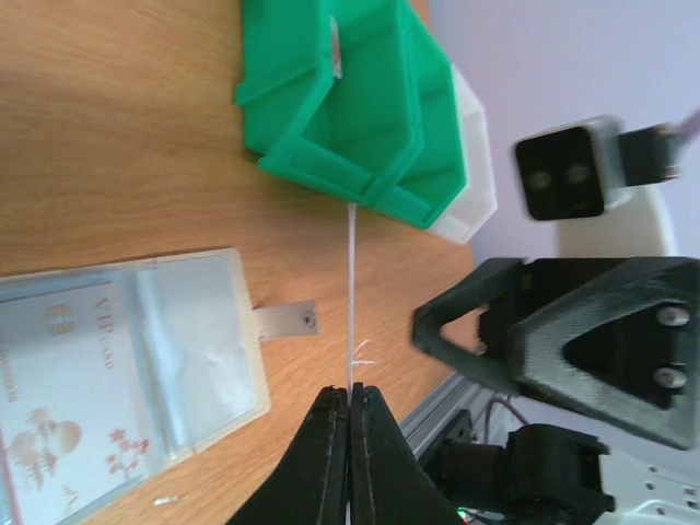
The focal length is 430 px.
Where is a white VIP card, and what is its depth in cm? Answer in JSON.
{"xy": [77, 429], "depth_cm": 17.0}
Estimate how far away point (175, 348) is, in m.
0.217
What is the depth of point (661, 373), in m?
0.149
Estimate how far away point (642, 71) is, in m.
0.581
